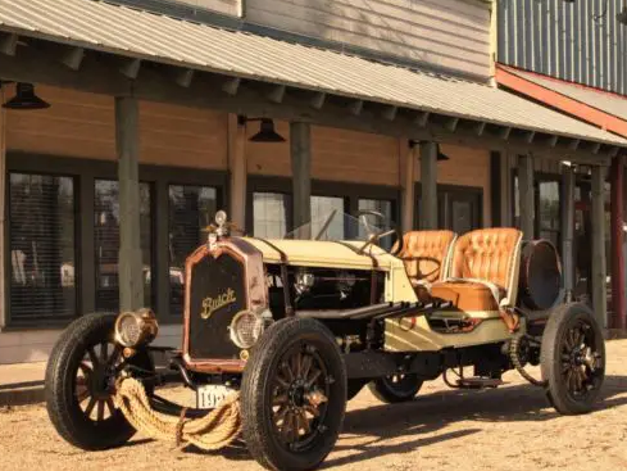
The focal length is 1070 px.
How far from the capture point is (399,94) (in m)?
14.1

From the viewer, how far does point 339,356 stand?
6.66m

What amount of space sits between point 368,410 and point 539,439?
2203 mm

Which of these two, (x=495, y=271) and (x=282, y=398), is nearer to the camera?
(x=282, y=398)

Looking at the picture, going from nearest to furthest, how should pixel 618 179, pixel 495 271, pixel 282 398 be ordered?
pixel 282 398
pixel 495 271
pixel 618 179

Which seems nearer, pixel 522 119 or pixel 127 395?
pixel 127 395

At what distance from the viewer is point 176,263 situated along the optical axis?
1478cm

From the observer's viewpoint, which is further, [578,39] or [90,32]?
[578,39]

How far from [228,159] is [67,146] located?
263 cm

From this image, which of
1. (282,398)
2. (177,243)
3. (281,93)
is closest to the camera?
(282,398)

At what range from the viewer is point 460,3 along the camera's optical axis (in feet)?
64.3

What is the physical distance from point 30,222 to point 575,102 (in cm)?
1028

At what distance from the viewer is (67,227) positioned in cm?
1354

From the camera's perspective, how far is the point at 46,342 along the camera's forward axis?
42.8 ft

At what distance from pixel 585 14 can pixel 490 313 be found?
49.6 ft

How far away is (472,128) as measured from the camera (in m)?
15.3

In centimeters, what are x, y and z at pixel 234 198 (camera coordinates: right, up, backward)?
(-111, 52, -1507)

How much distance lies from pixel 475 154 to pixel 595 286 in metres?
3.58

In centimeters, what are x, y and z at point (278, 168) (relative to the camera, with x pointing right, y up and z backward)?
(-51, 99, -1595)

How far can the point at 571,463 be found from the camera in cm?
647

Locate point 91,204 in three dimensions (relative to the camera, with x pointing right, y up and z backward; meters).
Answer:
(-2.80, 0.39, -13.68)

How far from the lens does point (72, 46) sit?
1002 centimetres

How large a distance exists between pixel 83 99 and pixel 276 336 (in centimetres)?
811
